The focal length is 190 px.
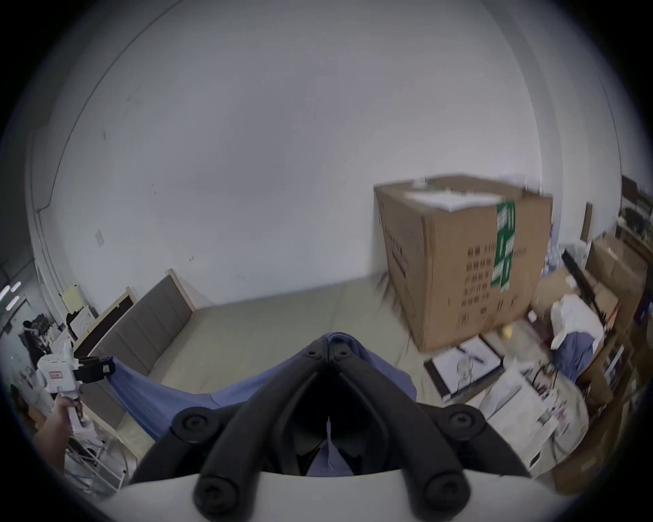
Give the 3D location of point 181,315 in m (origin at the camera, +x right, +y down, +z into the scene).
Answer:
(-1.092, 0.411, 1.159)

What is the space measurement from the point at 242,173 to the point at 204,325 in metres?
0.992

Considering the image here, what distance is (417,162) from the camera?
0.863 meters

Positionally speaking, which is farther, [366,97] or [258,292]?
[258,292]

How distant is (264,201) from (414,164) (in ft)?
2.709

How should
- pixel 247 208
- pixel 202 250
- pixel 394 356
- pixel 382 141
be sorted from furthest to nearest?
pixel 202 250 → pixel 247 208 → pixel 382 141 → pixel 394 356

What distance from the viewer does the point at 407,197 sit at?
1.897ft

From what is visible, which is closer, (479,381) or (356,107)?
(479,381)

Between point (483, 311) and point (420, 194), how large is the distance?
0.458 metres

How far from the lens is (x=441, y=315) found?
515 millimetres

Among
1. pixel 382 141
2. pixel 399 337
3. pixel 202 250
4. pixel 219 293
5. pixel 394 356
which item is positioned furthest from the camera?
pixel 219 293

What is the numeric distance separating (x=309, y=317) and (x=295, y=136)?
3.018 feet

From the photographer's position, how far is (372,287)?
1.035 m

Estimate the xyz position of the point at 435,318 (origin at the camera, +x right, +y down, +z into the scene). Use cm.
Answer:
(33.8, 17.7, 52.2)

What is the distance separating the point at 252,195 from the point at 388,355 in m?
1.003

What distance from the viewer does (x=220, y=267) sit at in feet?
3.847

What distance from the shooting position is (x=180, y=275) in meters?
1.211

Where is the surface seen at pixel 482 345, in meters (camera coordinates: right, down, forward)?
(0.562, 0.302, 0.506)

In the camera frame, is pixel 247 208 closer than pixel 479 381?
No

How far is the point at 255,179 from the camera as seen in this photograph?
3.059 feet

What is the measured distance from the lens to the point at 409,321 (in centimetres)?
72.3

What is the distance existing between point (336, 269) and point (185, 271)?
1.107 meters

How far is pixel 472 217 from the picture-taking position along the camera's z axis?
1.249 feet
